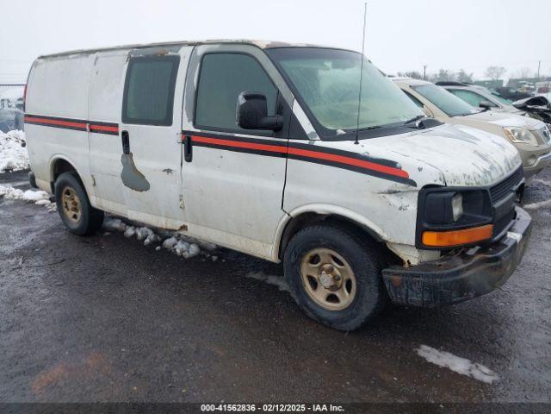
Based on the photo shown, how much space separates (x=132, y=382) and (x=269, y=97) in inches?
88.2

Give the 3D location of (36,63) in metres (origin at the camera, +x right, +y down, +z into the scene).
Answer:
(-3.06, -1.84, 5.78)

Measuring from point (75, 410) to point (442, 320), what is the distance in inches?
107

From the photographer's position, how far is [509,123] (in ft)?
22.9

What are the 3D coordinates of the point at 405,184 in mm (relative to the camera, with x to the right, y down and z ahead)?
(815, -144, 2840)

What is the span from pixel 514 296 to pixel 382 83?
2.25m

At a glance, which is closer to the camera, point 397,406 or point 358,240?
point 397,406

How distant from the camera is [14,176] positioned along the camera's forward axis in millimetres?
9562

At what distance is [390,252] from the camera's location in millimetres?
3240

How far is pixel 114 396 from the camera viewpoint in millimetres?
2793

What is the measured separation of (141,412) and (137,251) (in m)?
2.75

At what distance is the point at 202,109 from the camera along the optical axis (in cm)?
387

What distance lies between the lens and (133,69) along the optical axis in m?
4.46

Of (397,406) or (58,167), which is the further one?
(58,167)

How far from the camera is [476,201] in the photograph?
2.92m

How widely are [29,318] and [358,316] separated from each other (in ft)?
8.86

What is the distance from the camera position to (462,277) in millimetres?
2840

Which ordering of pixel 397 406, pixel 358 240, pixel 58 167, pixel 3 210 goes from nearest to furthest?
pixel 397 406, pixel 358 240, pixel 58 167, pixel 3 210

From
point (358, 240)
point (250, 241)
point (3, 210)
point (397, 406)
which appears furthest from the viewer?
point (3, 210)

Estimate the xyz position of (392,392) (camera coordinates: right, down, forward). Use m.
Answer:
(0.72, 1.14, 2.80)

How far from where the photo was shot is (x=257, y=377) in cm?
295

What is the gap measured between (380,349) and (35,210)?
5890mm
